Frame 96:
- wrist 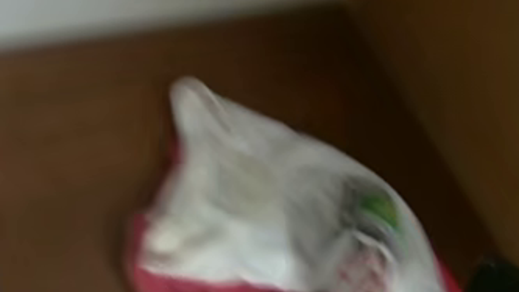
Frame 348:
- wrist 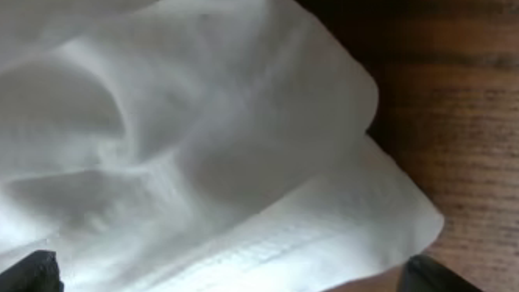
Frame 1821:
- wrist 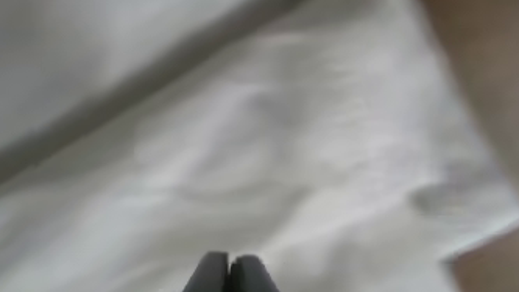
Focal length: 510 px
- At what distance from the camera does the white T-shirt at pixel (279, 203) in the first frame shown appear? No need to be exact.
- The depth is 435 mm.
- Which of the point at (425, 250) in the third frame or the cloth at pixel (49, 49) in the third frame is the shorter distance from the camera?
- the cloth at pixel (49, 49) in the third frame
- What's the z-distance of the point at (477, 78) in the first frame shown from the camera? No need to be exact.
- It's 540 mm away.
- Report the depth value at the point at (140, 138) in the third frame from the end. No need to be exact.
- About 448 mm from the camera.
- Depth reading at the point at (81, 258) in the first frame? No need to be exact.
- 385 mm.
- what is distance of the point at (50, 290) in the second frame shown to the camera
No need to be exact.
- The camera is 91 mm from the point at (50, 290) in the second frame shown.
